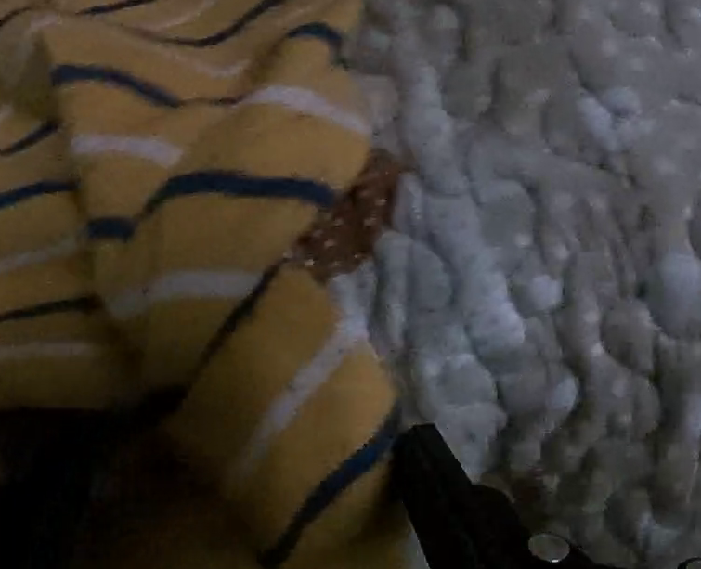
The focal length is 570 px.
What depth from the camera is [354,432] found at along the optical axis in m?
0.104

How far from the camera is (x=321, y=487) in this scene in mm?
102

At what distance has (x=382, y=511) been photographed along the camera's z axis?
10.6 centimetres

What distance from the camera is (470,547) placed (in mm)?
80

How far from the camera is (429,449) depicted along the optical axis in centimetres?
10.1

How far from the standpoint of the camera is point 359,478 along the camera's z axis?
104mm

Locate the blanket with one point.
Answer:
[670, 161]

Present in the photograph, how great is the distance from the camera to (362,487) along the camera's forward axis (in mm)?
104
